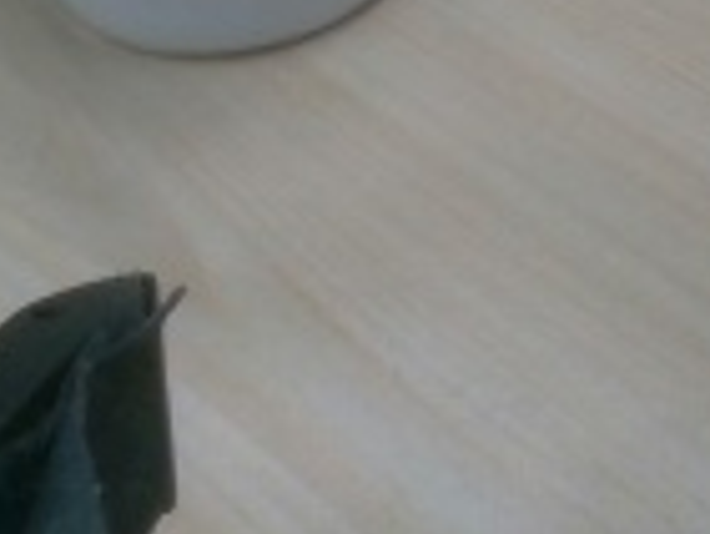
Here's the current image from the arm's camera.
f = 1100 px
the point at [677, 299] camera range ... 163 mm.
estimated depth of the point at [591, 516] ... 144 mm.
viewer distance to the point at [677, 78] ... 192 mm.
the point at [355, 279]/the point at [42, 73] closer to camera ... The point at [355, 279].
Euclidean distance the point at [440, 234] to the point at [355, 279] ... 16 mm.
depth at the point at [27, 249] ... 189 mm.
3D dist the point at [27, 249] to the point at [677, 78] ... 116 mm.
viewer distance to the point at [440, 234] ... 178 mm.
